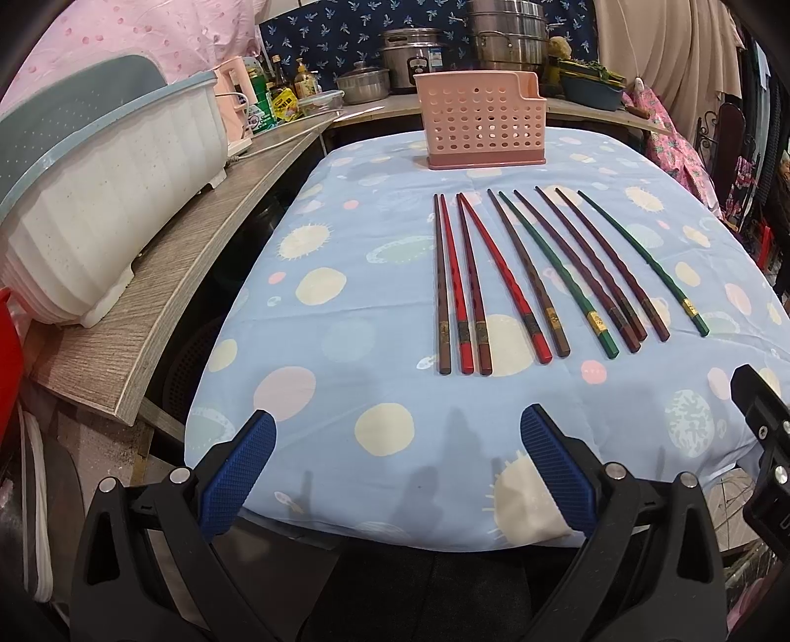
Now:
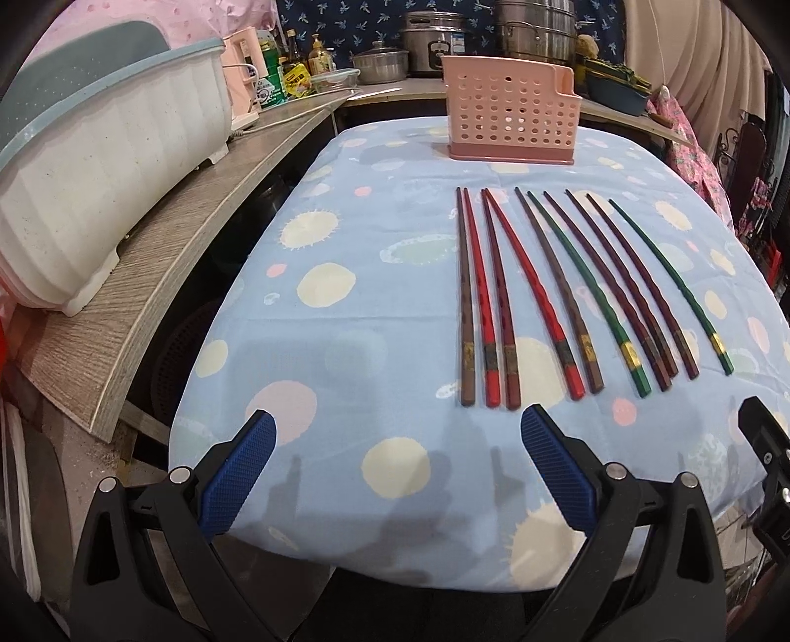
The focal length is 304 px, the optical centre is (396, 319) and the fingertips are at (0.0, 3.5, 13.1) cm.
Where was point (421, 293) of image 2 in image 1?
[403, 285]
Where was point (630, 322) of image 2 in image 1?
[596, 294]
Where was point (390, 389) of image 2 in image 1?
[377, 364]
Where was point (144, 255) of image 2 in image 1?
[157, 269]
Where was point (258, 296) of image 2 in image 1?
[262, 300]
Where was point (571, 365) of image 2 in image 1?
[537, 334]
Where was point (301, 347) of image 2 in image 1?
[301, 338]
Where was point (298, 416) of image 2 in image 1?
[300, 395]
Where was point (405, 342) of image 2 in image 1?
[389, 325]
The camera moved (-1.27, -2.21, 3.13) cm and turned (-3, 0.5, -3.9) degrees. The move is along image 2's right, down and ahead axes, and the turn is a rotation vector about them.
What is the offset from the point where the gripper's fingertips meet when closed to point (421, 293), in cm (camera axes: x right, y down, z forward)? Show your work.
Same point in image 1: (403, 285)
Lens distortion: small
Without the rotation = (403, 285) rotated by (3, -0.5, 3.9) degrees = (403, 269)
Disparity in y = 269 - 293 = -24 px
Pixels from centre = 269 - 319 = -50 px
Depth = (focal length × move down - pixels from centre × move ahead) / disparity = (304 × (-2.21) - (-50) × 3.13) / (-24) = (-671.84 - (-156.5)) / (-24) = -515.34 / (-24) = 21.5 cm
Right of the camera = (x - centre x) × depth / focal length = (421 - 396) × 21.5 / 304 = 1.8 cm
Down from the camera = (y - centre y) × depth / focal length = (293 - 319) × 21.5 / 304 = -1.8 cm
From the fingertips = (right, down, depth) - fingertips = (1.8, -1.8, 21.5) - (0.0, 3.5, 13.1) = (1.8, -5.3, 8.4) cm
Between the fingers? no
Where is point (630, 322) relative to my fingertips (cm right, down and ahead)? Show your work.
Same point in image 1: (596, 294)
Lens distortion: too large to triangulate
Depth ≈ 18.0 cm
Right of the camera ≈ 17.7 cm
Down from the camera ≈ 0.2 cm
From the fingertips = (right, down, depth) - fingertips = (17.7, 0.2, 18.0) - (0.0, 3.5, 13.1) = (17.7, -3.3, 4.9) cm
Between the fingers? no
